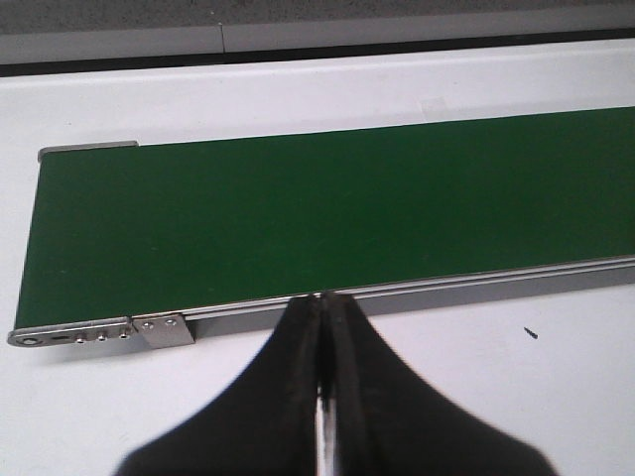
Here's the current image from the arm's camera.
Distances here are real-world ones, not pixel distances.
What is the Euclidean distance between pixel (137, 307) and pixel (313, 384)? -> 28 centimeters
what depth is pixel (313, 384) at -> 9 centimeters
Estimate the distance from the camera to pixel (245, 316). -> 41 centimeters
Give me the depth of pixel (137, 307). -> 34 centimeters
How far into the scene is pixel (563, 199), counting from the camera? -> 41 centimeters
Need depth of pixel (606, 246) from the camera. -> 39 centimeters
